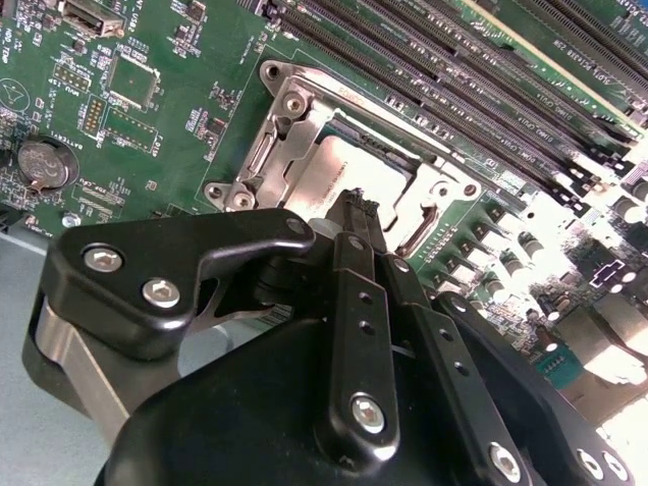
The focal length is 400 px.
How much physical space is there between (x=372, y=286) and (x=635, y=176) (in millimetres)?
120

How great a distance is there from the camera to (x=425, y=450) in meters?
0.071

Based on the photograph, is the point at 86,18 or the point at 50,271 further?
the point at 86,18

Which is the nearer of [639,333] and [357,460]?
[357,460]

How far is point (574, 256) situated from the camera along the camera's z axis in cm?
19.0

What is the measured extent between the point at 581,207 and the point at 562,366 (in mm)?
103

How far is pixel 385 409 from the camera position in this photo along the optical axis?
0.067m

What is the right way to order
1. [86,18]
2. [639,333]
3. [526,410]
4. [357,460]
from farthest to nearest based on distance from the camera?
1. [639,333]
2. [86,18]
3. [526,410]
4. [357,460]

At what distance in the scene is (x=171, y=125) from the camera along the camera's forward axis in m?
0.161

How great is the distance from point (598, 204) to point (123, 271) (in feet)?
0.546

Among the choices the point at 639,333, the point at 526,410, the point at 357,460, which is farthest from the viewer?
the point at 639,333

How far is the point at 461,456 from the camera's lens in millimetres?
67

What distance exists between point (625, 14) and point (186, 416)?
18.2cm

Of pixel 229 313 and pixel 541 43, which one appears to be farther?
pixel 541 43

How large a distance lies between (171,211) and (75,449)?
9.7 cm

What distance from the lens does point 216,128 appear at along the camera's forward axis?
0.526ft

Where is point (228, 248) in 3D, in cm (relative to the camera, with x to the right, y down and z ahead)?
(-2.2, 0.1, 9.3)

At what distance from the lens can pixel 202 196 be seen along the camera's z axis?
17.6cm

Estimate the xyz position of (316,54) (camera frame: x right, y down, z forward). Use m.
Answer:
(-0.003, -0.068, 0.145)

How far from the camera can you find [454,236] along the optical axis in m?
0.185

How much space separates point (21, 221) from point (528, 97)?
223 millimetres

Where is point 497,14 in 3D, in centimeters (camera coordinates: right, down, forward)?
(6.0, -7.9, 13.8)

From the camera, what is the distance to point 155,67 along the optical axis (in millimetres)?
150
